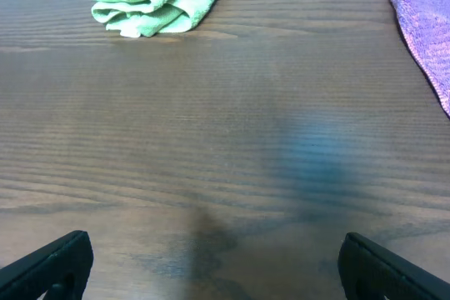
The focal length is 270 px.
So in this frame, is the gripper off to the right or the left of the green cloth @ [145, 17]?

right

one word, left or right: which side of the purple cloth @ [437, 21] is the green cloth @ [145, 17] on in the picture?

left

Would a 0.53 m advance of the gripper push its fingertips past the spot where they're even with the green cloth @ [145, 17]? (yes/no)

yes

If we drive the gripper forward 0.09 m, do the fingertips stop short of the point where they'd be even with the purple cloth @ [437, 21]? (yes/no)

yes

